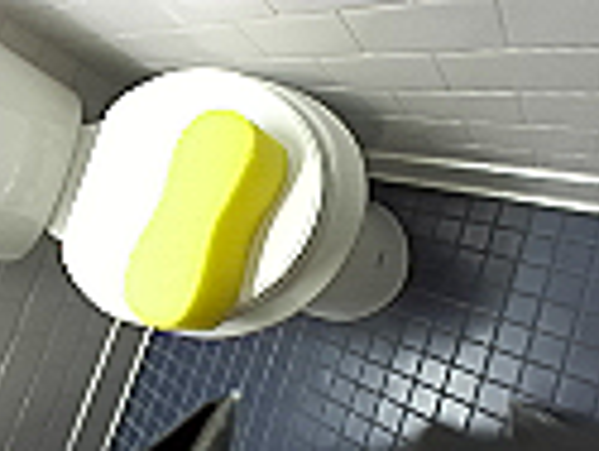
Please report the distance between the lens and the surface at (491, 189).
(a) 59.1 inches (b) 29.9 inches
Answer:
(b)
Estimate how far from the lens the closed white lid seen at (122, 165) is.
(a) 40.1 inches (b) 16.1 inches (c) 25.4 inches
Answer:
(c)
distance from camera to the bright yellow sponge seen at (203, 218)?
(a) 8.2 inches (b) 16.3 inches
Answer:
(b)
distance from camera to the floor seen at (543, 309)?
(a) 26.8 inches (b) 44.1 inches (c) 72.5 inches
Answer:
(a)
What depth would a depth sensor at the camera report for the surface at (189, 309)?
(a) 15.9 inches (b) 8.1 inches (c) 4.1 inches
Answer:
(a)
Depth of the surface at (467, 347) from the viewer?
(a) 18.1 inches (b) 45.6 inches (c) 28.7 inches
Answer:
(c)
